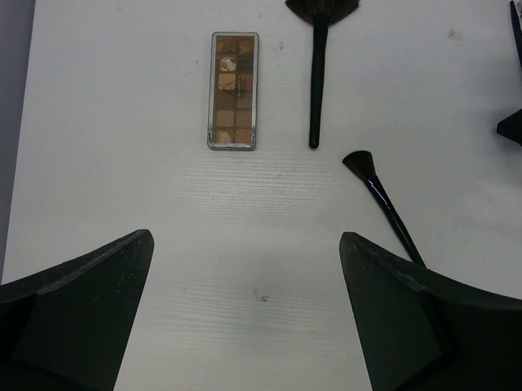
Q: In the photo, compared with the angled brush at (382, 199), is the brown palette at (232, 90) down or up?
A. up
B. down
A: A
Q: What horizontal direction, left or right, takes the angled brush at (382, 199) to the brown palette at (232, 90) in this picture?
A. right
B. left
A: B
